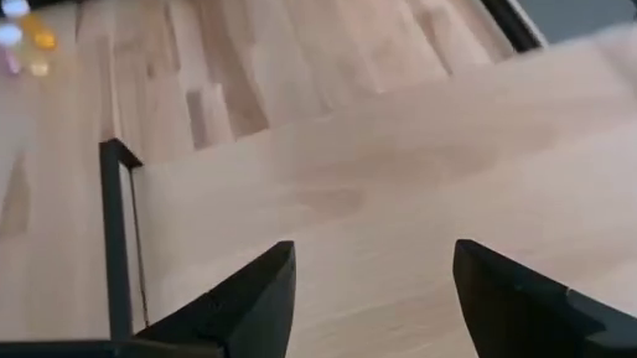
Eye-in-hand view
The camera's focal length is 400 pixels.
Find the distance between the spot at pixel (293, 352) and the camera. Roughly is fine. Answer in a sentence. From the viewpoint of this photo, the spot at pixel (293, 352) is 0.22 m away.
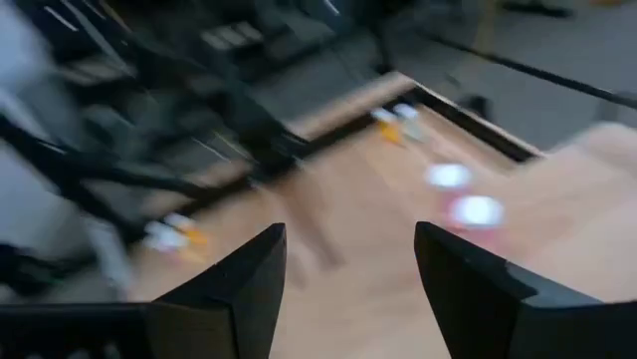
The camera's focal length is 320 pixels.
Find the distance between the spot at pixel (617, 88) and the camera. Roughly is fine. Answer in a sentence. From the viewpoint of this photo, the spot at pixel (617, 88) is 1.77 m away.
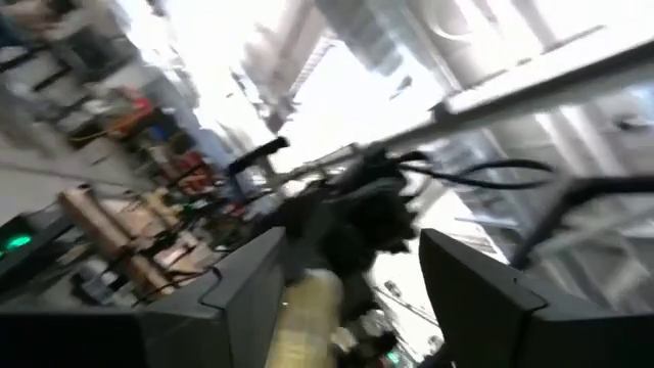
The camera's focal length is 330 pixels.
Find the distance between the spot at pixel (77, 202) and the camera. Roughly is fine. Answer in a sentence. From the viewpoint of this photo, the spot at pixel (77, 202) is 1.30 m away.
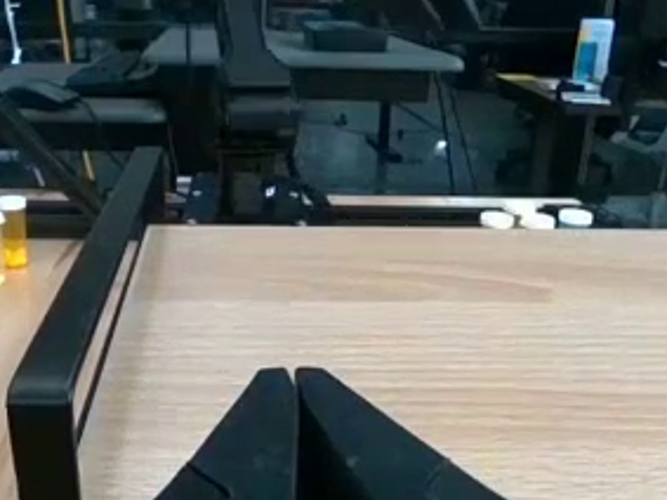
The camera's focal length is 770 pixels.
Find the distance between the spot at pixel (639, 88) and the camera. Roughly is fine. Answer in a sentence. From the viewpoint of this photo, the spot at pixel (639, 88) is 2.44 m away.
